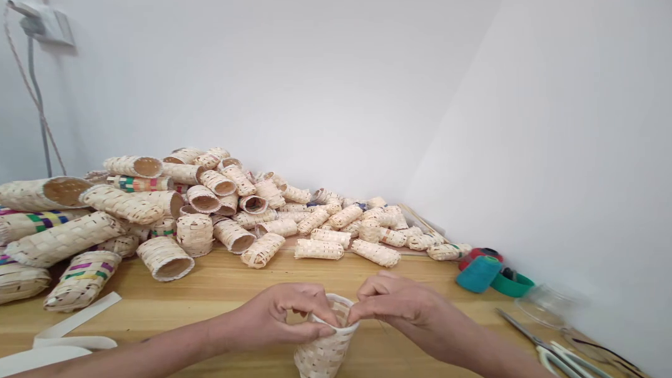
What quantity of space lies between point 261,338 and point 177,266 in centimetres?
29.3

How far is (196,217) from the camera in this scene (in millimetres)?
364

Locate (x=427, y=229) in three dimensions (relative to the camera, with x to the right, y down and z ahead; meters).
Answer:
(0.304, 0.185, 0.695)

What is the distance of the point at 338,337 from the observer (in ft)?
0.603

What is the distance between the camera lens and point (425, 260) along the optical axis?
22.90 inches

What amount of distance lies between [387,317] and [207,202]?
49.6 cm

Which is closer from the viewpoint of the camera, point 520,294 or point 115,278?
point 115,278

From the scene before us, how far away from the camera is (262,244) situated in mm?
398

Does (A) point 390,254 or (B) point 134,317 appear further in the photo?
(A) point 390,254

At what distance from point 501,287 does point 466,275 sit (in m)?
0.109

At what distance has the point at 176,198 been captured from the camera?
0.424 meters

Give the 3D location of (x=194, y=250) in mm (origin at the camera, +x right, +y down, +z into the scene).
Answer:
(-293, 170, 362)

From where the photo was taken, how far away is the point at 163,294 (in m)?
0.268

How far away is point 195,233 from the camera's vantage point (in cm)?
34.7

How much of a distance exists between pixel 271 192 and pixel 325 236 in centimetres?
23.0

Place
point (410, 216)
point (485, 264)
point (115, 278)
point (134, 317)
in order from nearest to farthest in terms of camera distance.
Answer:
point (134, 317)
point (115, 278)
point (485, 264)
point (410, 216)

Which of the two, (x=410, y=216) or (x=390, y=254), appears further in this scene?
(x=410, y=216)

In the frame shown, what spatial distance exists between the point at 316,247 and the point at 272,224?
143mm

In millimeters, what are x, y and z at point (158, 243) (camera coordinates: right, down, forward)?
(-329, 134, 317)

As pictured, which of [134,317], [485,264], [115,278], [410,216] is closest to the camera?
[134,317]

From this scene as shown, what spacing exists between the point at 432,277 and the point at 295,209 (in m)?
0.458

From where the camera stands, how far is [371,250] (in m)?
0.483

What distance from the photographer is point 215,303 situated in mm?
271
